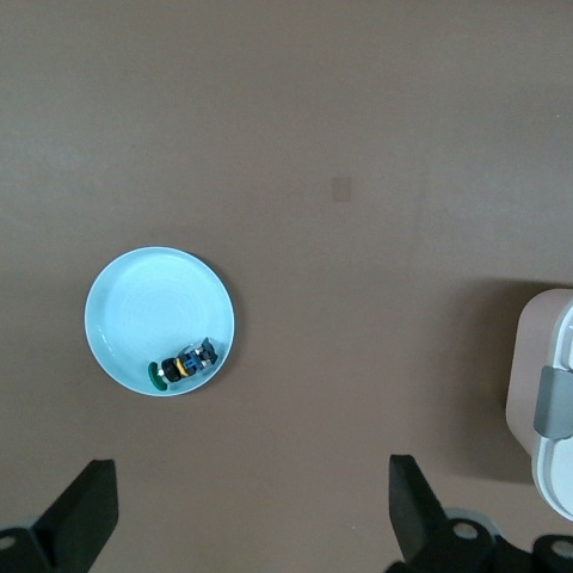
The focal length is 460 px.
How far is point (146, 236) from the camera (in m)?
0.569
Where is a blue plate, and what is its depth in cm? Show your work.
Position in the image: (155, 301)
Opposite edges: (85, 321), (233, 321)
Span in the image = 233 − 85 = 148 px
Actual span ≈ 18.4 cm
Depth = focal length × actual span ÷ span in the image = 460 × 18.4 ÷ 148 = 57.2 cm
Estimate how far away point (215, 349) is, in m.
0.577
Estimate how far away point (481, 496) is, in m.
0.589
